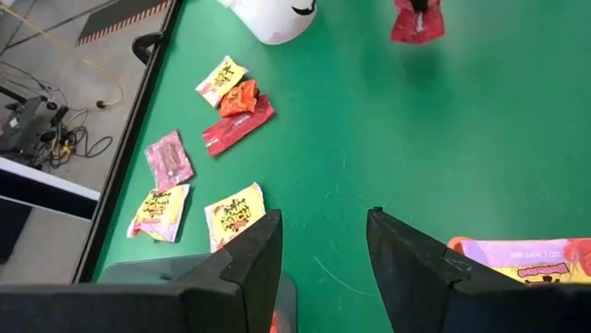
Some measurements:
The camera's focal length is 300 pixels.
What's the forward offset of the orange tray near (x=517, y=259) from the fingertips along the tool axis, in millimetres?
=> 62 millimetres
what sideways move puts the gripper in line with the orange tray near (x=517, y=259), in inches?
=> right 5.1 inches
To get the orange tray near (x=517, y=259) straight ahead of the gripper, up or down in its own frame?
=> down
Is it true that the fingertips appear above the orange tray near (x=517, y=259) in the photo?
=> yes
